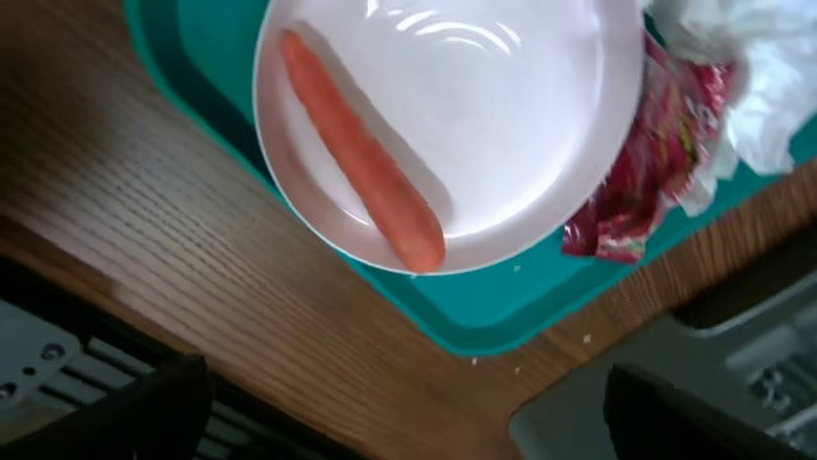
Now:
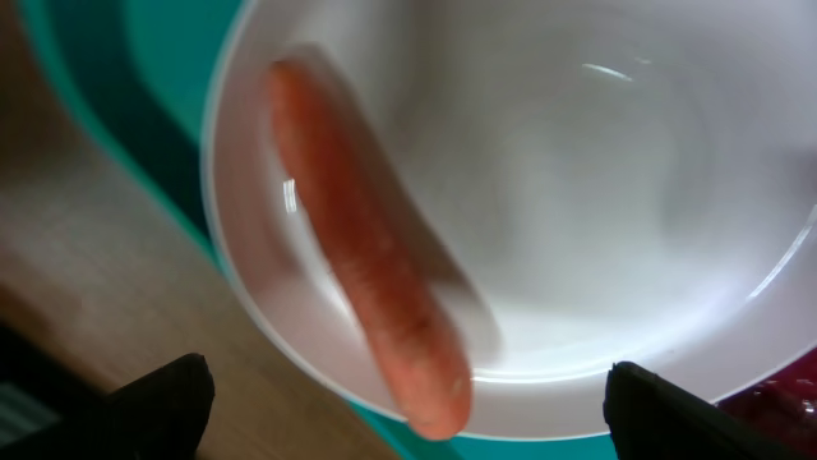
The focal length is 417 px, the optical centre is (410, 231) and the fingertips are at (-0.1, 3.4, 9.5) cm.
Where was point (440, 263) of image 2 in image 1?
[408, 158]
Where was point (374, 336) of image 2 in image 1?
[374, 198]
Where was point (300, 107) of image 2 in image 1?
[303, 56]
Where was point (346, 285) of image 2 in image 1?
[350, 167]
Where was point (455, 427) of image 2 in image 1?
[436, 257]
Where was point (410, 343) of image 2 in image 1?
[396, 196]
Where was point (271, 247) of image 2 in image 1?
[291, 161]
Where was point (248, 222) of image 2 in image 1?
[276, 142]
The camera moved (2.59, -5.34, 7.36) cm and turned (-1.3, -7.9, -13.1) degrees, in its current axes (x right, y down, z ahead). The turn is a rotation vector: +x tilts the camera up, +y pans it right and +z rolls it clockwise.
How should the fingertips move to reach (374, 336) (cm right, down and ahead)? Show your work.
Match in image 1: (374, 198)
Lens distortion: small
Without the rotation = (374, 198) rotated by (1.3, 7.9, 13.1) degrees = (441, 188)
Shift in y = 188 − 336 = -148 px
Pixels from centre = 188 − 231 = -43 px
Depth = (focal length × move down − pixels from centre × move ahead) / shift = (417 × (-5.34) − (-43) × 7.36) / (-148) = (-2226.78 − (-316.48)) / (-148) = -1910.3 / (-148) = 12.9 cm
Right of the camera = (x − centre x) × depth / focal length = (374 − 410) × 12.9 / 417 = -1.1 cm
Down from the camera = (y − centre y) × depth / focal length = (336 − 231) × 12.9 / 417 = 3.2 cm
Offset = (right, down, depth) − fingertips = (-1.1, 3.2, 12.9) − (-0.1, 3.4, 9.5) = (-1.0, -0.2, 3.4) cm
Between the fingers? no
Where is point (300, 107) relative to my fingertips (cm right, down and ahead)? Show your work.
Match in image 1: (303, 56)
Lens distortion: small
Without the rotation = (303, 56) rotated by (1.3, 7.9, 13.1) degrees = (404, 35)
Shift in x = 404 − 300 = 104 px
Pixels from centre = 404 − 410 = -6 px
Depth = (focal length × move right − pixels from centre × move ahead) / shift = (417 × 2.59 − (-6) × 7.36) / 104 = (1080.03 − (-44.16)) / 104 = 1124.19 / 104 = 10.8 cm
Right of the camera = (x − centre x) × depth / focal length = (300 − 410) × 10.8 / 417 = -2.8 cm
Down from the camera = (y − centre y) × depth / focal length = (107 − 231) × 10.8 / 417 = -3.2 cm
Offset = (right, down, depth) − fingertips = (-2.8, -3.2, 10.8) − (-0.1, 3.4, 9.5) = (-2.7, -6.6, 1.3) cm
Between the fingers? no
